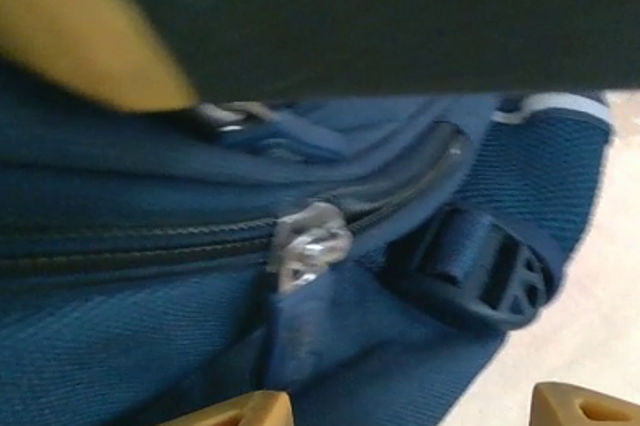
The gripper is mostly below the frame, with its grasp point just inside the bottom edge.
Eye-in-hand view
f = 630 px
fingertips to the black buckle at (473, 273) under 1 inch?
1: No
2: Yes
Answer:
1
